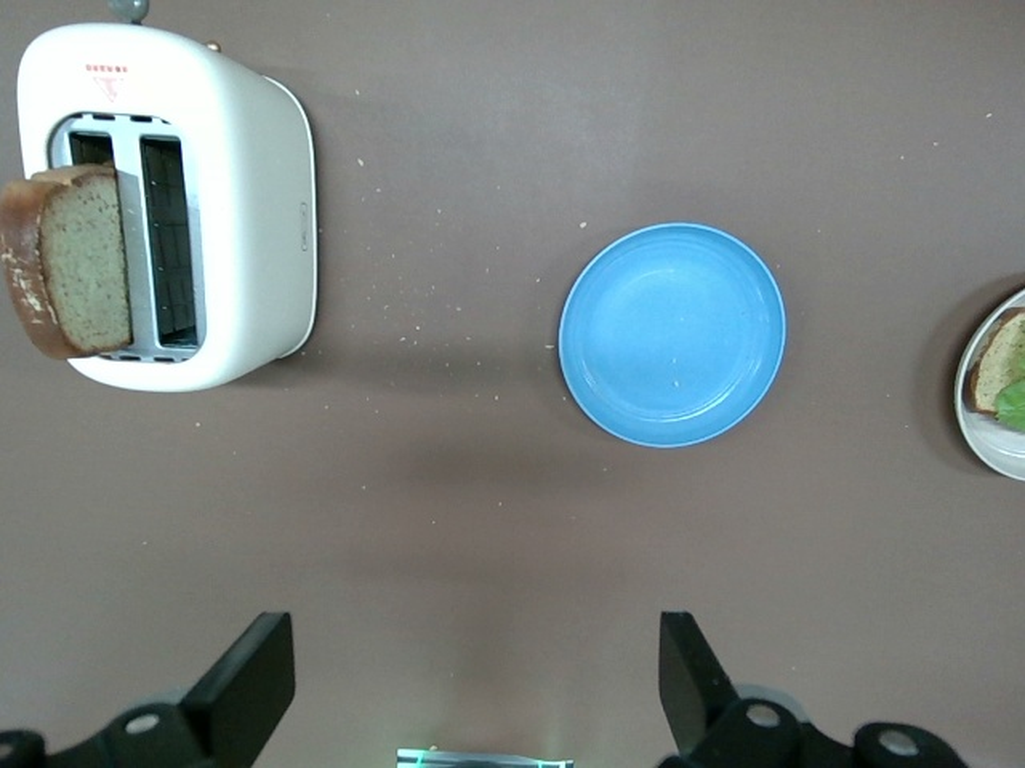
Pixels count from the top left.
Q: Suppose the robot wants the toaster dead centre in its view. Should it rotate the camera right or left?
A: left
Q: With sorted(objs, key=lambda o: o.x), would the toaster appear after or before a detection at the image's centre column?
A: before
